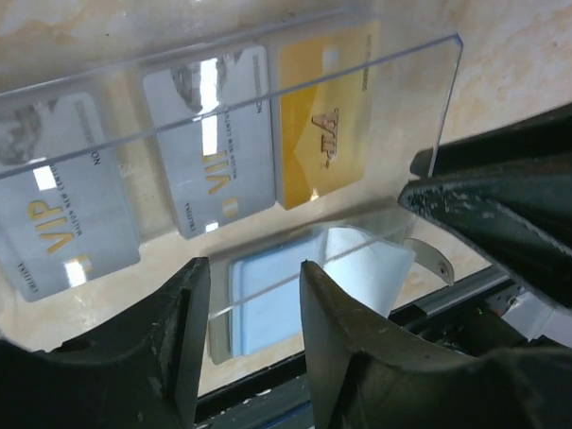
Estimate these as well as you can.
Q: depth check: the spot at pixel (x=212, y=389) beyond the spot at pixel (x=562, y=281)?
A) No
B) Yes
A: B
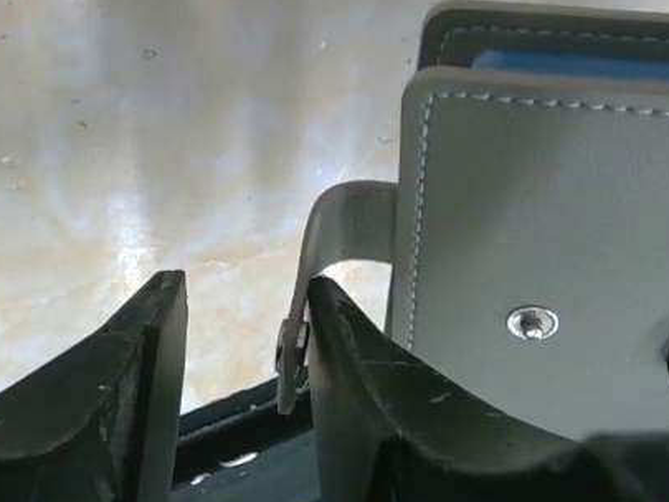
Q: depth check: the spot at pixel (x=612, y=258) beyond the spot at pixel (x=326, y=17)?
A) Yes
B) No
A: B
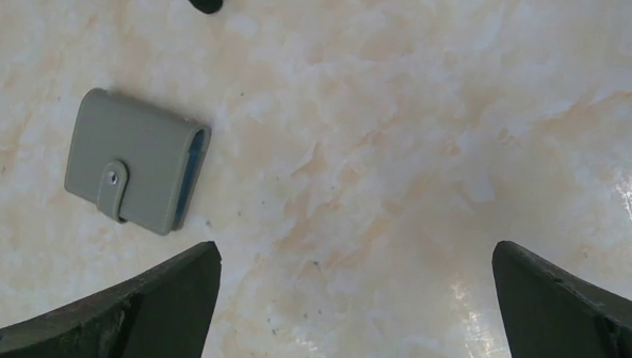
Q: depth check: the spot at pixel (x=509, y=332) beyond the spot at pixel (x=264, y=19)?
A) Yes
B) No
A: B
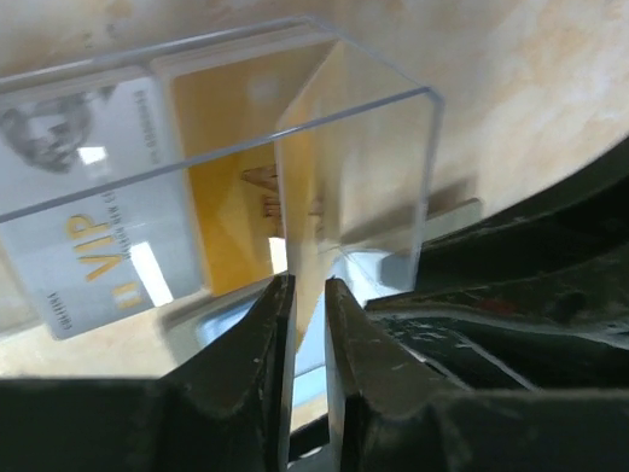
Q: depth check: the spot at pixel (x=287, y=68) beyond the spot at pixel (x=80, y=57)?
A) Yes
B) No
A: A
